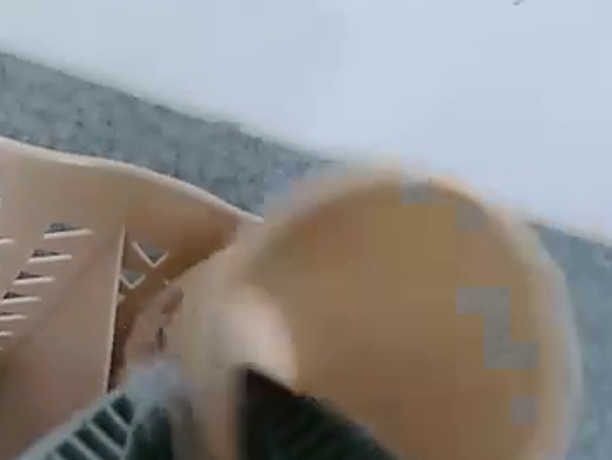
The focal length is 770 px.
[INFO] depth of point (580, 84) (meters): 0.422
[INFO] depth of point (30, 234) (meters): 0.198
[INFO] depth of point (354, 122) (meters): 0.441
